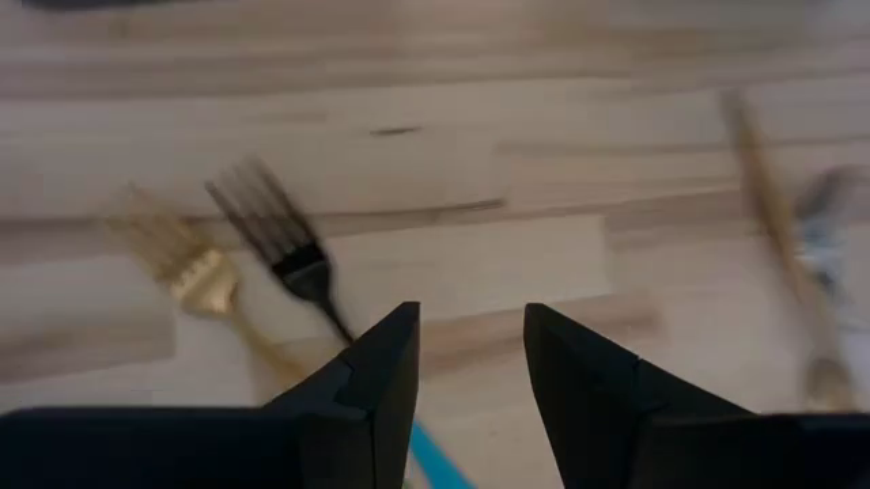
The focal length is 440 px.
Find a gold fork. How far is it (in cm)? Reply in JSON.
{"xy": [180, 257], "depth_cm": 18.8}
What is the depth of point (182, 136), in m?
0.191
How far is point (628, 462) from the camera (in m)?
0.060
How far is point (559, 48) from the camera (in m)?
0.227
